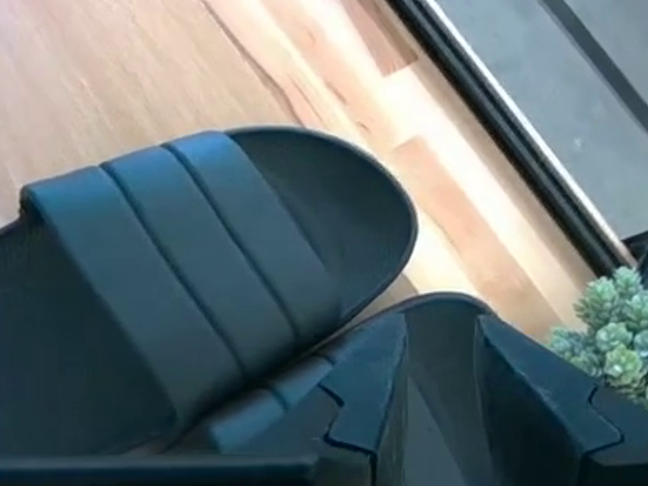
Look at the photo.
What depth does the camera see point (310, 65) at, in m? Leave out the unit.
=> 0.443
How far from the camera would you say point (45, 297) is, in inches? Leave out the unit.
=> 8.0
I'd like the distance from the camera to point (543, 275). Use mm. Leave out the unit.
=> 429
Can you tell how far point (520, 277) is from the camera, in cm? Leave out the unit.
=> 42.5
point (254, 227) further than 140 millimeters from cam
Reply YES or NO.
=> YES.
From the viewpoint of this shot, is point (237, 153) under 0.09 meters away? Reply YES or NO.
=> NO.
